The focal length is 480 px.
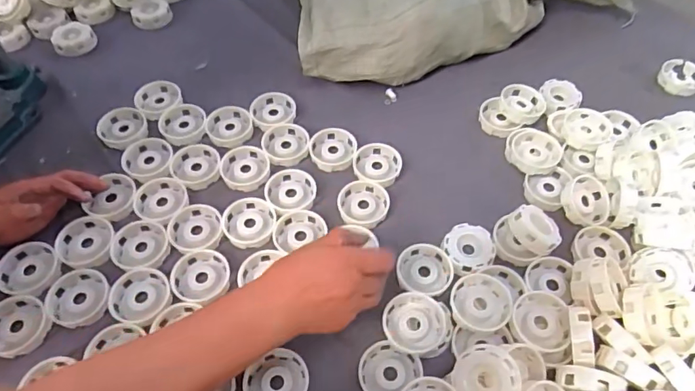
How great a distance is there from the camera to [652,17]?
78.5 centimetres

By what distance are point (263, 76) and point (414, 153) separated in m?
0.248

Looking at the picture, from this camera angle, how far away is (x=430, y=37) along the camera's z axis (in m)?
0.643

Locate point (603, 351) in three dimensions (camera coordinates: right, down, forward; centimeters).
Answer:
(24.4, 14.9, 45.0)

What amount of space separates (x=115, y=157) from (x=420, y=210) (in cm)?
40.1

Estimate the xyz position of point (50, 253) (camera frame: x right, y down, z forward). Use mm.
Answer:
(-340, 67, 564)

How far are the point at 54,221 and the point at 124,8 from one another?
39.0 centimetres

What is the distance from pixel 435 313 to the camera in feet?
1.625

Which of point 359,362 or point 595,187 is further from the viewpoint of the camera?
point 595,187

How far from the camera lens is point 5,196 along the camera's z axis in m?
0.522

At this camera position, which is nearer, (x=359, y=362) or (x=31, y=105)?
(x=359, y=362)

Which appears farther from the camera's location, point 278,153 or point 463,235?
point 278,153

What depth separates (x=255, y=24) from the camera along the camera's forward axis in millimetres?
795

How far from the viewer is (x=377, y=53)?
658mm

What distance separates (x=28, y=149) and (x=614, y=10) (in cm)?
89.4

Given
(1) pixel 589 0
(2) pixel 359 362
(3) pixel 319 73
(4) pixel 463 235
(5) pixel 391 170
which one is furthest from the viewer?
(1) pixel 589 0

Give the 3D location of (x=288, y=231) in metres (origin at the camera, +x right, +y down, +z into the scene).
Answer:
(-0.070, 0.043, 0.577)

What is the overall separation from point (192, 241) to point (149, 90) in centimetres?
25.9

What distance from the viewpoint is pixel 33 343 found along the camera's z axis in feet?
1.659

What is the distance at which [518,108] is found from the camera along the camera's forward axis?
2.142 ft

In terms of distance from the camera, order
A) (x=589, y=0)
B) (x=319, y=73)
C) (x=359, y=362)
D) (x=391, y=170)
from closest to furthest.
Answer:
1. (x=359, y=362)
2. (x=391, y=170)
3. (x=319, y=73)
4. (x=589, y=0)

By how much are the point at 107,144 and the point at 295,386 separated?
15.87 inches

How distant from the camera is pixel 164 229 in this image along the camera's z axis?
56.9cm
